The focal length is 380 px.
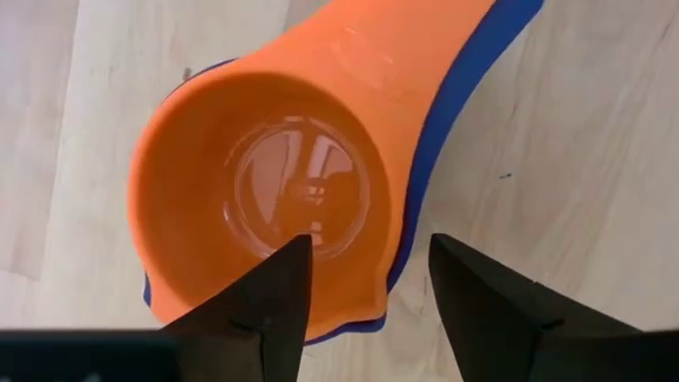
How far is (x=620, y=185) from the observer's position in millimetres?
146

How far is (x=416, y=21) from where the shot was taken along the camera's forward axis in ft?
0.307

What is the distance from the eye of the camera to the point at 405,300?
0.162m

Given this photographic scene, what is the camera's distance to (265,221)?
132mm

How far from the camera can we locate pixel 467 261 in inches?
3.34

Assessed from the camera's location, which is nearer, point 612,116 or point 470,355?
point 470,355

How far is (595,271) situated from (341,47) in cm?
13.4

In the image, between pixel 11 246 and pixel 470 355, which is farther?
pixel 11 246

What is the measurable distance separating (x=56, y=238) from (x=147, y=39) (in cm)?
10.3

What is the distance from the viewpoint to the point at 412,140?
94mm

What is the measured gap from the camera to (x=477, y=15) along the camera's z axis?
95 millimetres

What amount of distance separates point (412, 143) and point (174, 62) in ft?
0.395

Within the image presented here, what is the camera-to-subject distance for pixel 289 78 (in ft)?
0.321

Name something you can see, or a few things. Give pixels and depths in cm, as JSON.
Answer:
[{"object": "orange measuring cup", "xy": [266, 176], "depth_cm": 13.2}]

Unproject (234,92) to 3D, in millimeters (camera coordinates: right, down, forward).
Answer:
(-29, -27, 106)

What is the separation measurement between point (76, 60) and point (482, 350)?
0.640ft

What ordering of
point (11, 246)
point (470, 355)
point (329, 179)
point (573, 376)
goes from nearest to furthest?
1. point (573, 376)
2. point (470, 355)
3. point (329, 179)
4. point (11, 246)

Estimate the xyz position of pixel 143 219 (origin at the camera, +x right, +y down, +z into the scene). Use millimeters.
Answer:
(-54, 8, 105)
